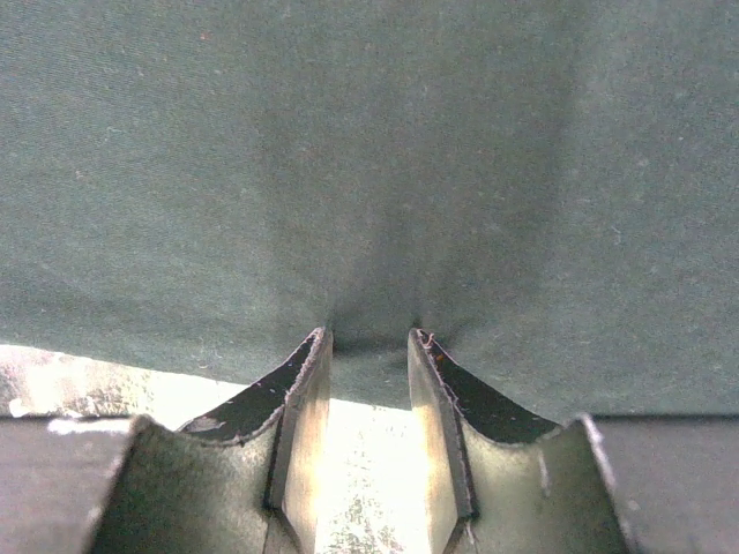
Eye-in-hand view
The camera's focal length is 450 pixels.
> Does point <417, 350> or point <159, 399> sit farther from the camera?
point <159, 399>
> What distance is point <337, 141> from the camera at? (Unit: inches) Round it.
5
> Checking: how far is point <36, 50> from my camera right now? (Unit: inches) Round it.
5
